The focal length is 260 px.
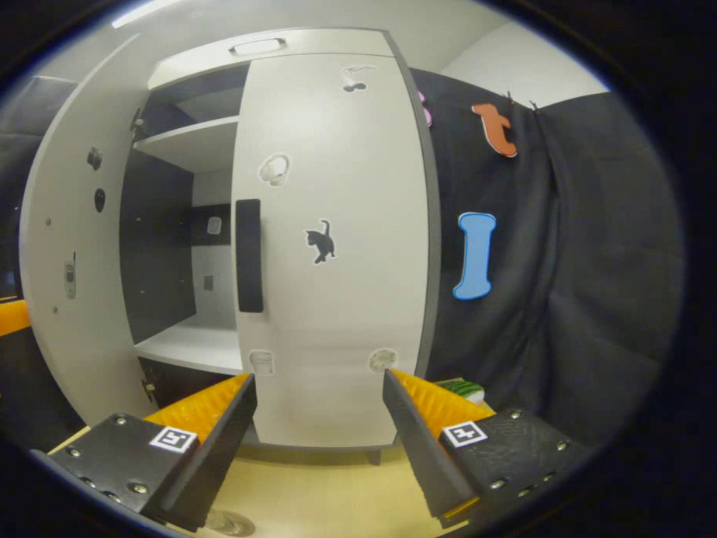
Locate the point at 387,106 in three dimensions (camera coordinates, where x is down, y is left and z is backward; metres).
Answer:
(-0.249, -0.052, -0.270)

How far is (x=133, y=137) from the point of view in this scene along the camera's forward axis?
0.24 m

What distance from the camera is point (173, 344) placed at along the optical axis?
0.33 meters

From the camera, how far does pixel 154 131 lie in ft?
0.97

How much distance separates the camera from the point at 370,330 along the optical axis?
296 millimetres

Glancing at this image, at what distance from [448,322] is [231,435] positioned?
732 mm

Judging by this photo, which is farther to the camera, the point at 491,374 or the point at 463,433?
the point at 491,374

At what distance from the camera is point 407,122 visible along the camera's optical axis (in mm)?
275

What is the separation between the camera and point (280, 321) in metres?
0.28

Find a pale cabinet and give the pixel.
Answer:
(322, 42)

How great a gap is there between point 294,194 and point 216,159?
360 millimetres

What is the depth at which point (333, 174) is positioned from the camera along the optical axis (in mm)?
271

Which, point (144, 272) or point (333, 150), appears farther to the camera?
point (144, 272)

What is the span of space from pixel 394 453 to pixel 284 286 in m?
0.55

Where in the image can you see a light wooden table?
(314,500)

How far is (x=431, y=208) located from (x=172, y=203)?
53.5 centimetres

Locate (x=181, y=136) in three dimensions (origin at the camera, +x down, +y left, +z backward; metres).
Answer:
(-0.275, 0.297, -0.293)

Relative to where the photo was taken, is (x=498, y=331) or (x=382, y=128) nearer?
(x=382, y=128)

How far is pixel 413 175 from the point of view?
11.15 inches
